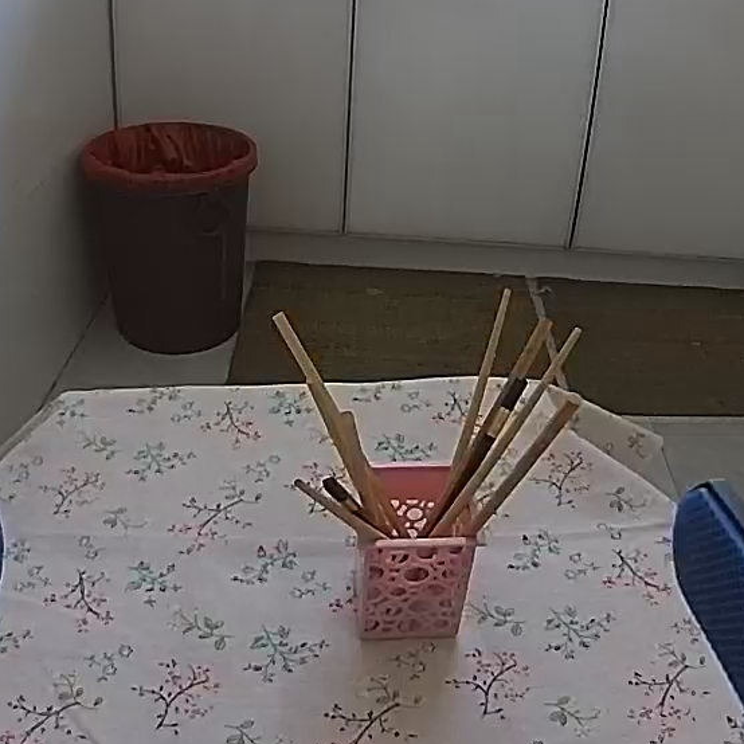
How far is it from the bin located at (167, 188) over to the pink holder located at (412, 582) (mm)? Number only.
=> 738
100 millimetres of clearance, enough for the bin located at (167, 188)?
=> no
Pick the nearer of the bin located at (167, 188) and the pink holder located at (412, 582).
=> pink holder
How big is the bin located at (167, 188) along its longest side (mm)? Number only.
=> 368
